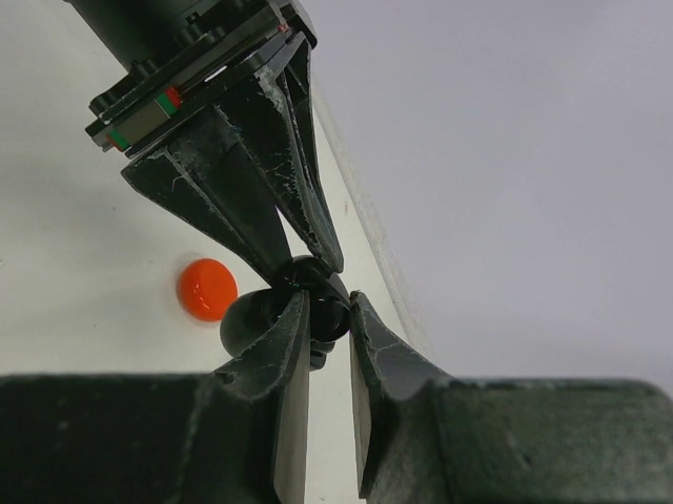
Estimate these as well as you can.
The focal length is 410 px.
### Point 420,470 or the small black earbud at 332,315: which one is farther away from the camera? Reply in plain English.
Seen from the camera, of point 420,470 and the small black earbud at 332,315 the further one is the small black earbud at 332,315.

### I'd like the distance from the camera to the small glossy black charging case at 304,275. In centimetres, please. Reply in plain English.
The z-distance from the camera to the small glossy black charging case at 304,275 is 16.3 cm.

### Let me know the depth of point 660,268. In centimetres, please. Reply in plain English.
The distance between the lens and point 660,268 is 50.6 cm.

